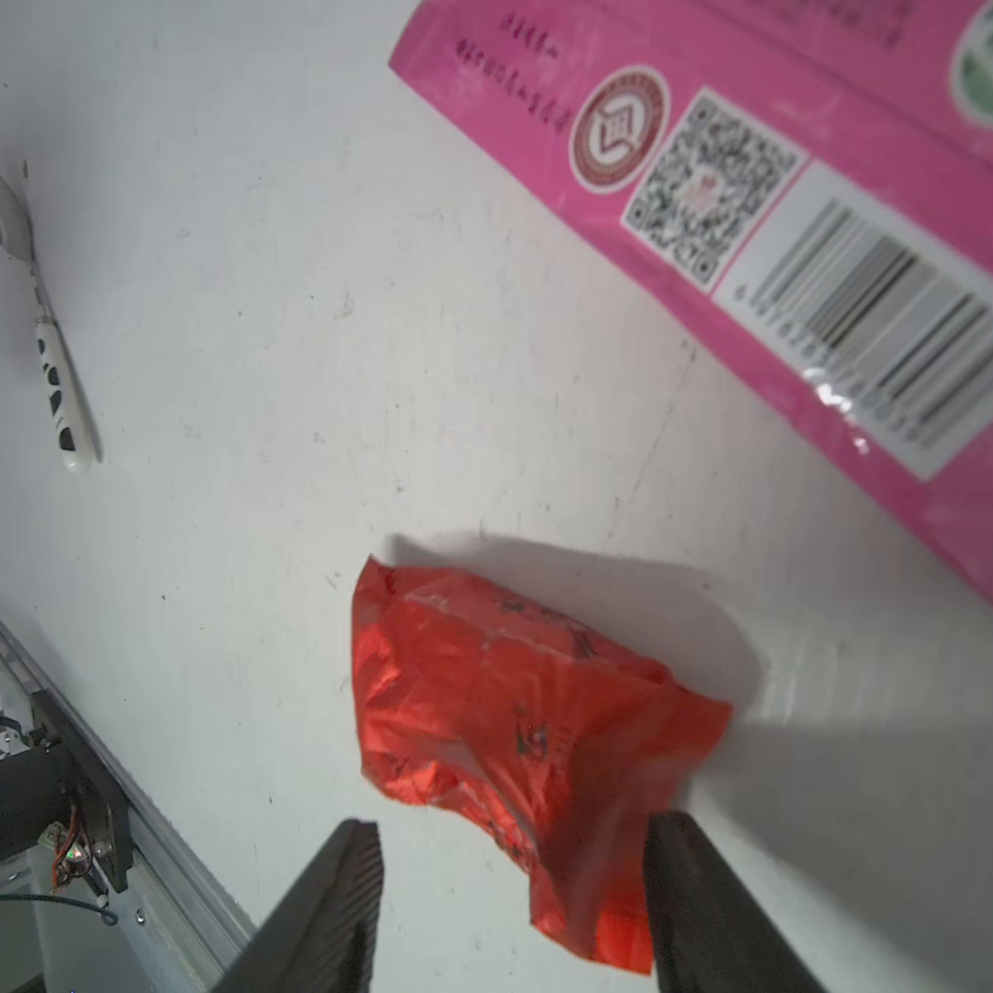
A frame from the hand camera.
- Find: distance between gripper tips and the red foil tea bag @ <502, 704>. (in millimeters) Roughly is fine. Leave out the unit.
= 19
